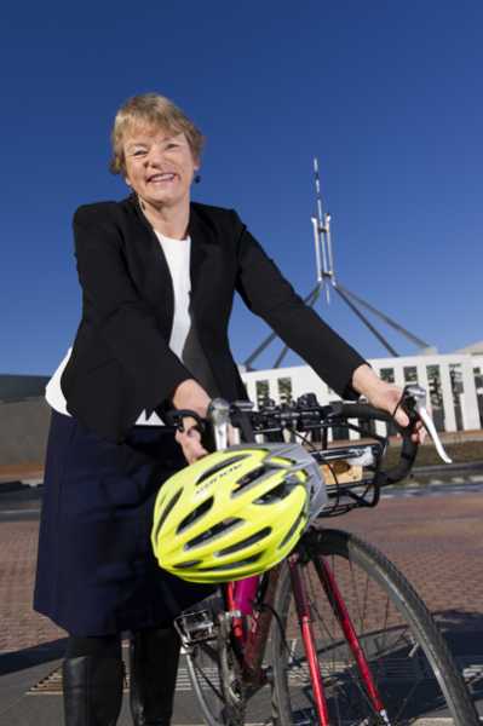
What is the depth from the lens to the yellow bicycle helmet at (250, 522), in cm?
101.9
